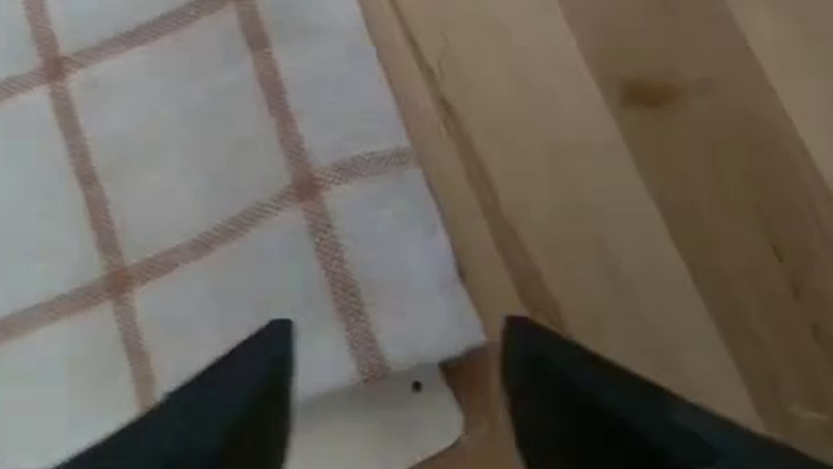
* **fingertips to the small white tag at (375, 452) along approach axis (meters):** 0.03
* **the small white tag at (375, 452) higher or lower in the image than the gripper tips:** lower
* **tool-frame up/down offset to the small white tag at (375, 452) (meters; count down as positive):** 0.05
